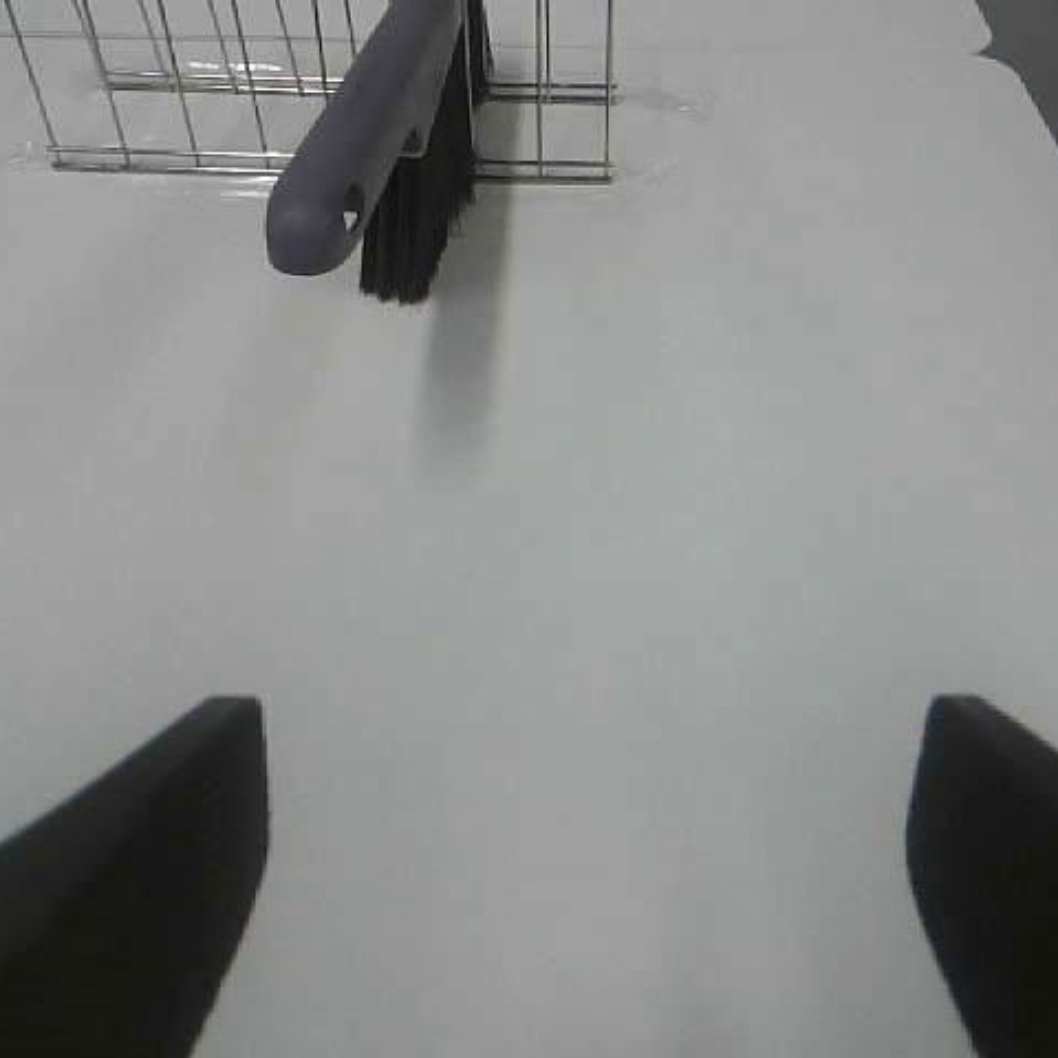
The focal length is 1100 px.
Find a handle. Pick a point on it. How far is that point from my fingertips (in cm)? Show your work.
Where the fingertips would meet: at (592, 777), depth: about 12.0 cm
Handle: at (378, 120), depth: about 40.6 cm
Forward = object depth - fingertip depth = 40.6 - 12.0 = 28.6 cm
Right of the fingertips: about -7.8 cm
Down from the fingertips: about -16.7 cm
Straight-line distance = sqrt(forward^2 + right^2 + down^2) = sqrt(28.6^2 + (-7.8)^2 + (-16.7)^2) = 34.0 cm
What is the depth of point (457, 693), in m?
0.393
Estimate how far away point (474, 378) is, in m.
0.499
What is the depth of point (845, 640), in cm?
41.3
